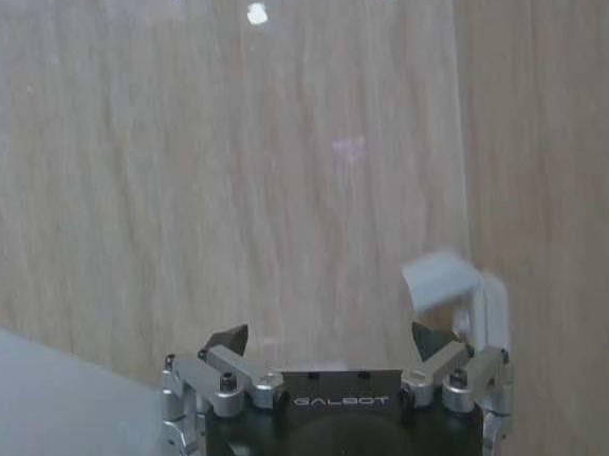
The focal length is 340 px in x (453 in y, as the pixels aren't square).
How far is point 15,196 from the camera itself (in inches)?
29.72

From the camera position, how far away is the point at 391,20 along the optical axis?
64.4 cm

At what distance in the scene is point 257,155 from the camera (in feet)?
2.262

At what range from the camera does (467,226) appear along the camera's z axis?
0.659 m

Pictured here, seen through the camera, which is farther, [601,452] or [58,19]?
[58,19]

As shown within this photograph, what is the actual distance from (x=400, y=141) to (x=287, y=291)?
1.053 feet

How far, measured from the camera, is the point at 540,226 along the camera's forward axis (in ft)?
1.387

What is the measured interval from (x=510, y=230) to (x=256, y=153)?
46.1 cm

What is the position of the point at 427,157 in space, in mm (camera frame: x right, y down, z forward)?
(240, -103, 660)

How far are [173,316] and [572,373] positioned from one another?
692mm

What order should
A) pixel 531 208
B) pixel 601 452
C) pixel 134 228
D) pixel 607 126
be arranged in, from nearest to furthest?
pixel 607 126
pixel 601 452
pixel 531 208
pixel 134 228

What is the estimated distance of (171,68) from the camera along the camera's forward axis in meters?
0.690

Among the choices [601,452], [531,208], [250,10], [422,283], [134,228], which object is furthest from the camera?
[134,228]

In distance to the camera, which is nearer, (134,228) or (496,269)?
(496,269)

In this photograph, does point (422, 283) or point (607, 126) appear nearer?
point (607, 126)

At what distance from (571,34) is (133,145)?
72.7 centimetres

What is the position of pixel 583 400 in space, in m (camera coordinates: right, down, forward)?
(0.316, 0.147, 0.372)

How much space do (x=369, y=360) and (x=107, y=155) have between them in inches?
24.77

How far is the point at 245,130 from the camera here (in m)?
0.686

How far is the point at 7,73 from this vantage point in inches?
29.19

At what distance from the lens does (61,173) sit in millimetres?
736

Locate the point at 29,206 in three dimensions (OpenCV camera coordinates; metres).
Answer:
(-0.590, -0.035, 0.752)

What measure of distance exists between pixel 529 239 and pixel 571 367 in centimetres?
13.0
